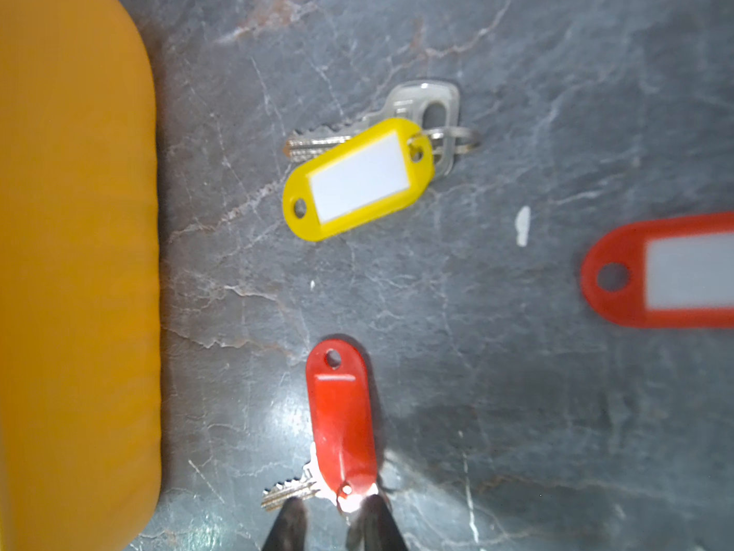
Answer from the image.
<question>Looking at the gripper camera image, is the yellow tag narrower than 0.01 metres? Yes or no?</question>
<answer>no</answer>
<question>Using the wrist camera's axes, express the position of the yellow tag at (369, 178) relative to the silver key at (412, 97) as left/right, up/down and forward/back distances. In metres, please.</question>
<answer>left by 0.011 metres, then down by 0.018 metres, then forward by 0.006 metres</answer>
